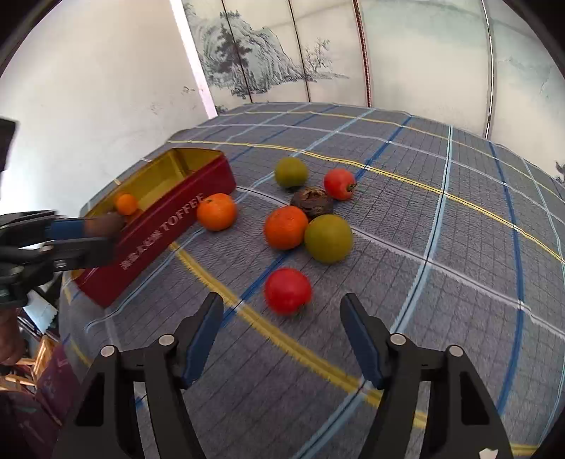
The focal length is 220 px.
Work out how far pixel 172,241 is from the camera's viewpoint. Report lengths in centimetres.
about 22.0 cm

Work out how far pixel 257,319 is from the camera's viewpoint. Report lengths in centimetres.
about 14.2 cm

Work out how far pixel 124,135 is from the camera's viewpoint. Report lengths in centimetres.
about 121.5 cm

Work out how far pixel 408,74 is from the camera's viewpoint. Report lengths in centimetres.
about 50.7 cm

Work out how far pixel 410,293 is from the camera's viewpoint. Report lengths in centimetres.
about 13.0 cm

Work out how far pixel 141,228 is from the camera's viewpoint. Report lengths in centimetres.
about 18.5 cm

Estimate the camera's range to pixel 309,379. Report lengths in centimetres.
about 10.8 cm

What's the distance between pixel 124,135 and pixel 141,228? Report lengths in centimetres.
about 169.5 cm

